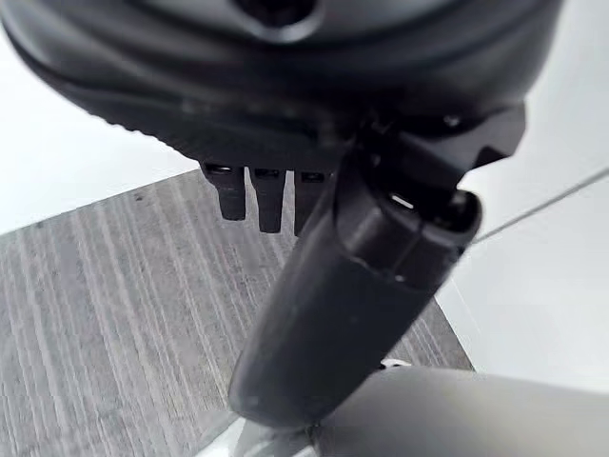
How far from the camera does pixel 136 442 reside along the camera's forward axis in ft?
1.758

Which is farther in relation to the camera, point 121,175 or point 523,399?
point 121,175

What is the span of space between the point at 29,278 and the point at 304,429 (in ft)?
2.601

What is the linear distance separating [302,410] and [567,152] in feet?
1.144

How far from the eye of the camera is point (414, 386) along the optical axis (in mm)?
98

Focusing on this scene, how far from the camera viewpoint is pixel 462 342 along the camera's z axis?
2.062ft

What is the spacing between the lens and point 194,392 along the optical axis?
0.567m

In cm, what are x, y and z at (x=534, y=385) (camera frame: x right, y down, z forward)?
(7.2, 4.8, 9.5)

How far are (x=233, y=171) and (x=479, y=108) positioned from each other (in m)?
0.076

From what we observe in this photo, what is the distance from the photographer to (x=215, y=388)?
0.571 m

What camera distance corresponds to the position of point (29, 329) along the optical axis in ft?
1.891

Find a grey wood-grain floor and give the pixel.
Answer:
[105,313]

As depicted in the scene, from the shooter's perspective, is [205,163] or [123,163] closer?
[205,163]

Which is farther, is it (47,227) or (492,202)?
(47,227)

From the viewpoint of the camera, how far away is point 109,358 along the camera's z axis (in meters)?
0.574

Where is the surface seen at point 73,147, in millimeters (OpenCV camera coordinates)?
(-429, -163, 512)

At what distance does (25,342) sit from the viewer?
569 mm

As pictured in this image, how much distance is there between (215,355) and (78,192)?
44.8 cm
